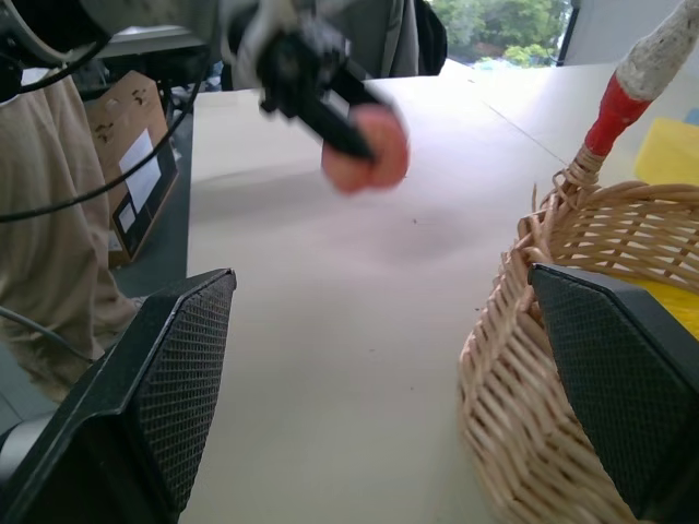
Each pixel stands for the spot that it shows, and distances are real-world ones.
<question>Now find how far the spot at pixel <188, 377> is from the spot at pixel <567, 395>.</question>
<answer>7.4 centimeters</answer>
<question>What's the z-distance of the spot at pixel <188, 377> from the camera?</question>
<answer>7.2 centimeters</answer>
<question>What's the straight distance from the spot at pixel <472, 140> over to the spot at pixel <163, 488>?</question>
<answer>52.8 centimeters</answer>
